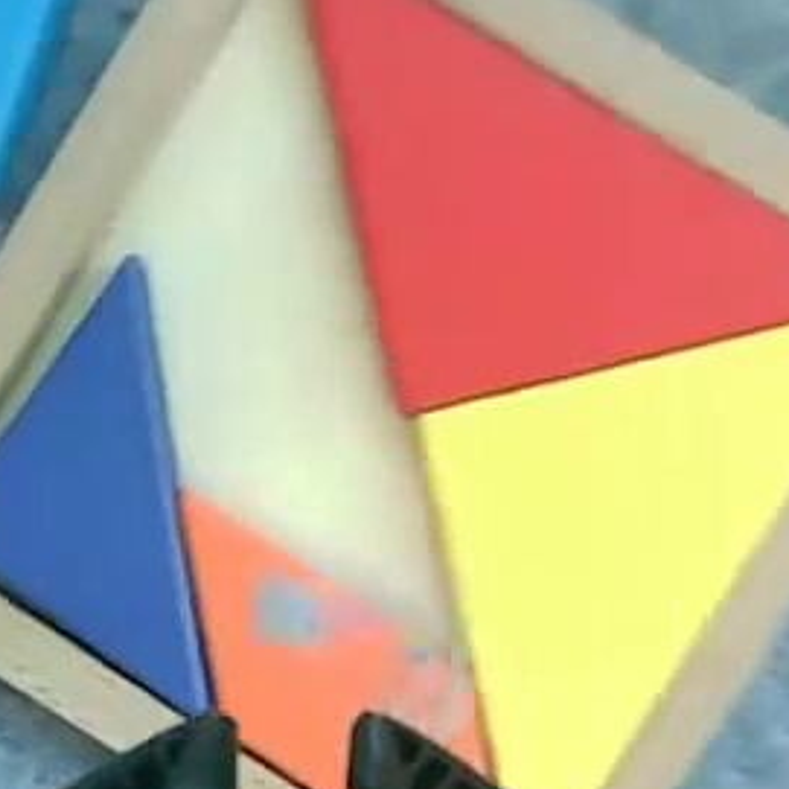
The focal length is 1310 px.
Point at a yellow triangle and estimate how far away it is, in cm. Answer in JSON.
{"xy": [609, 499], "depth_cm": 17.9}
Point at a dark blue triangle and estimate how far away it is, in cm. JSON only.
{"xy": [65, 519], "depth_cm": 18.4}
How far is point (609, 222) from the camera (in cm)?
17.8
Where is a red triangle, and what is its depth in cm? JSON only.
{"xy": [542, 243], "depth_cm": 17.9}
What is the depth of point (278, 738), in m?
0.183
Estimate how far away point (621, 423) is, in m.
0.179
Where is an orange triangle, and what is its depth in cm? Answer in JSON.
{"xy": [304, 653], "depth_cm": 18.2}
